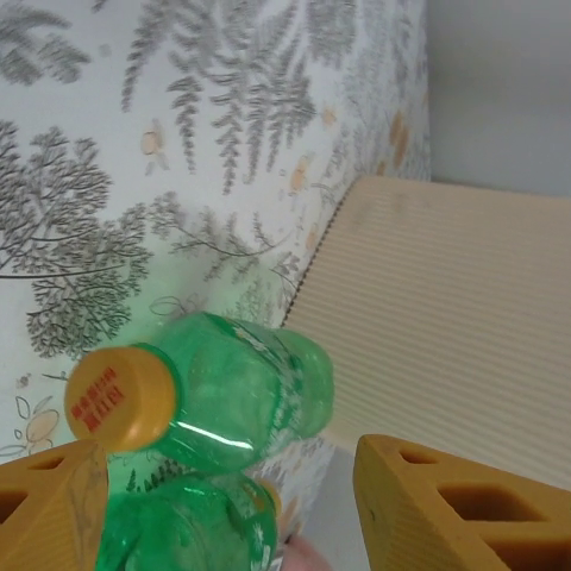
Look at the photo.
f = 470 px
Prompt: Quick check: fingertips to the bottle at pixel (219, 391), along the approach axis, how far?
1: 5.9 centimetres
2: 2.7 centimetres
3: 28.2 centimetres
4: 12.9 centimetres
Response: 1

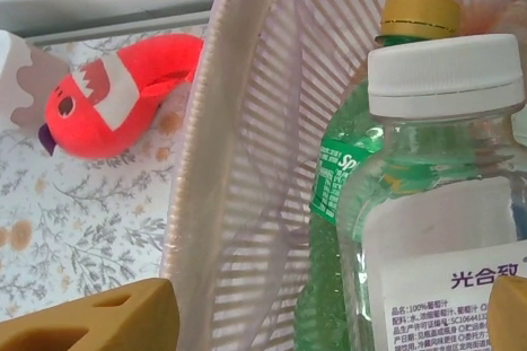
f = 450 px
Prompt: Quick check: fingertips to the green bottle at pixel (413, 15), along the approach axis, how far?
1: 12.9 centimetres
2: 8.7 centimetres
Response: 2

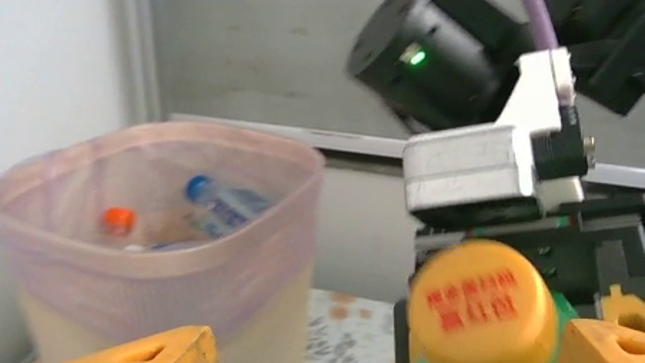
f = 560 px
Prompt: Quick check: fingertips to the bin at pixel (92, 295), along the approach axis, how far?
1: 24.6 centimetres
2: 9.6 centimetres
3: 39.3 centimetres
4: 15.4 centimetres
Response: 1

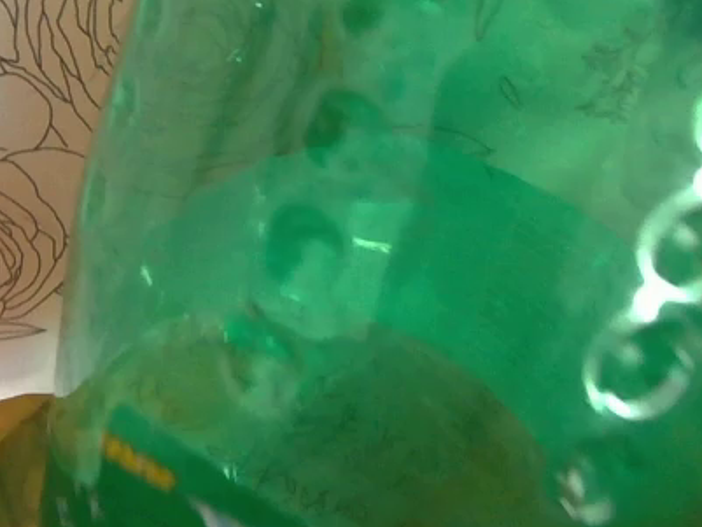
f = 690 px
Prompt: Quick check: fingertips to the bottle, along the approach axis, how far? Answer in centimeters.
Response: 1.7 centimetres.

